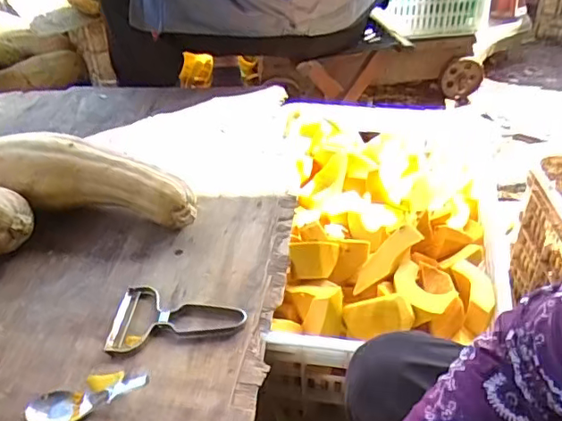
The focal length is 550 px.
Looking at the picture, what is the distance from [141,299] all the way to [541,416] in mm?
474

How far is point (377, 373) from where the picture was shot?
1.523ft

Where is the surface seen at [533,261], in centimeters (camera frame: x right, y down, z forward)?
(41.4, 8.4, 90.1)

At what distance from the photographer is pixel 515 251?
0.966 metres

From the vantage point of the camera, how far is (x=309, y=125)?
3.332 feet

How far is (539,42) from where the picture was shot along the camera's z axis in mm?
1687

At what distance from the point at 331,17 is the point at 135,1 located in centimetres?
39.9

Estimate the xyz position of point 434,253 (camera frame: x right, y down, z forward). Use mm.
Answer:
(202, 57, 724)

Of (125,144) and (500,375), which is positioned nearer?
(500,375)

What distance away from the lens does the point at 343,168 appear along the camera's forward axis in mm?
910

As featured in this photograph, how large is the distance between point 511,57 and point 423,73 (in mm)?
337

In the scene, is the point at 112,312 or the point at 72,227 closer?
the point at 112,312

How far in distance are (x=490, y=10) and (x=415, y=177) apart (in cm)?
81.2

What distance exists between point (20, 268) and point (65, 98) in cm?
49.8

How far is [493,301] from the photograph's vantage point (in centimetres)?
64.8

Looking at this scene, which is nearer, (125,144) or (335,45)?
(125,144)

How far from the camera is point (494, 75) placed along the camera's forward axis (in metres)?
1.548

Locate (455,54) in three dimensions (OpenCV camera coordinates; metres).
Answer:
(0.449, -0.401, 1.420)

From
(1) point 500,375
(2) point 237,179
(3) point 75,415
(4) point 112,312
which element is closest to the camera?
(1) point 500,375

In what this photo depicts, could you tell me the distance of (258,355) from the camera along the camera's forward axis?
0.594 meters

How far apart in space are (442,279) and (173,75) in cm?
81.0

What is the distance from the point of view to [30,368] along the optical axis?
60.3 centimetres

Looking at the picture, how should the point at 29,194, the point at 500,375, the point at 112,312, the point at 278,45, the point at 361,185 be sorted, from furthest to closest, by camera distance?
the point at 278,45 > the point at 361,185 > the point at 29,194 > the point at 112,312 > the point at 500,375
